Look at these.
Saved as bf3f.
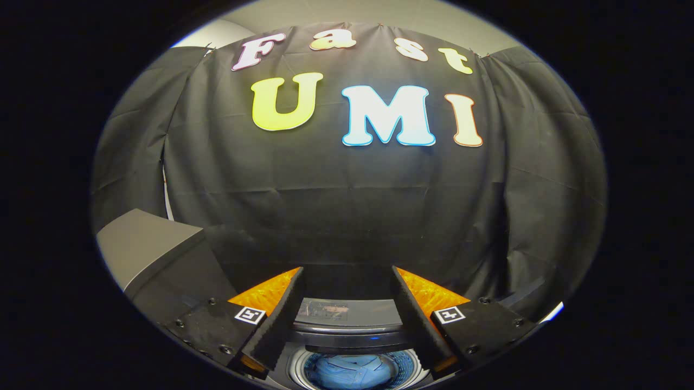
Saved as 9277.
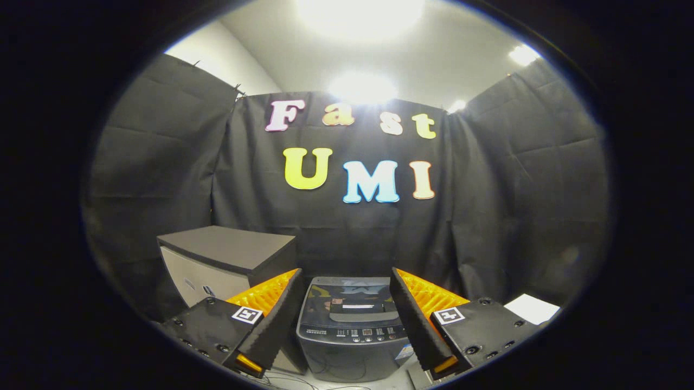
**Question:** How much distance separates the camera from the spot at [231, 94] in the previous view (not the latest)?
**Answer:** Approximately 17.7 in

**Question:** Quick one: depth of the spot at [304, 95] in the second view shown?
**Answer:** Approximately 29.5 in

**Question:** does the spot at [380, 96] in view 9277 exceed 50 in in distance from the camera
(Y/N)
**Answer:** N

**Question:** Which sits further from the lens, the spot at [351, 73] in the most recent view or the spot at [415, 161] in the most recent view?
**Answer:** The spot at [351, 73] in the most recent view

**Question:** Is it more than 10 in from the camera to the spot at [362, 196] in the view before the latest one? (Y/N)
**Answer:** Y

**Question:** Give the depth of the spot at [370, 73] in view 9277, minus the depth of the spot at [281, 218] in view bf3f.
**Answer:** 46.2 in

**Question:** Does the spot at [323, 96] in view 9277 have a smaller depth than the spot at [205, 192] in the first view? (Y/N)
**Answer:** N

